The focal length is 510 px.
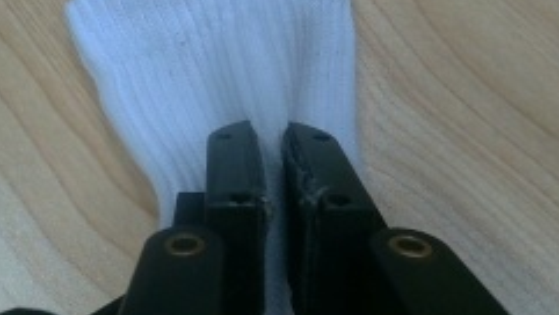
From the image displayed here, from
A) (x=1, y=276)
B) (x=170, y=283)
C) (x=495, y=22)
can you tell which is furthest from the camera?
(x=495, y=22)

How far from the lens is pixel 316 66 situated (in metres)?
0.10

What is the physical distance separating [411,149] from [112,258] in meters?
0.07

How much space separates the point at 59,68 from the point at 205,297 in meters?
0.08

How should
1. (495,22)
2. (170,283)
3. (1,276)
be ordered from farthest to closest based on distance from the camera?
(495,22) > (1,276) > (170,283)

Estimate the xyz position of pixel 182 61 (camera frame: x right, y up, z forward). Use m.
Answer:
(-0.020, 0.020, 0.103)

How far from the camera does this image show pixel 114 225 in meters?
0.11

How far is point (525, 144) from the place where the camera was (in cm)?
12.6

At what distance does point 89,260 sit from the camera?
0.345ft

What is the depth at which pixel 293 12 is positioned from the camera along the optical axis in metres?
0.11

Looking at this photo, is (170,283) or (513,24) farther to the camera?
(513,24)

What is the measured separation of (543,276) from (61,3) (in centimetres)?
13.0

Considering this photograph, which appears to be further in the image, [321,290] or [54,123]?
[54,123]

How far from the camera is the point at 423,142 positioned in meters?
0.12

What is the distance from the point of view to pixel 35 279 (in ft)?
0.34

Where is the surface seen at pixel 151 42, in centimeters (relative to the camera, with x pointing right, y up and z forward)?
(-2.7, 2.4, 10.4)

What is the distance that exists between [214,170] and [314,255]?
0.02 metres

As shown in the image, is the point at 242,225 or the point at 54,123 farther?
the point at 54,123

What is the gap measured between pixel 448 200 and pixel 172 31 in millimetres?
72

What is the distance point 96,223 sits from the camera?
108 millimetres

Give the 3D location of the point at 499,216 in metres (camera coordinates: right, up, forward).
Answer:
(0.049, -0.013, 0.120)

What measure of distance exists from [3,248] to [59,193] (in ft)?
0.06

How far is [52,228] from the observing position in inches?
4.18
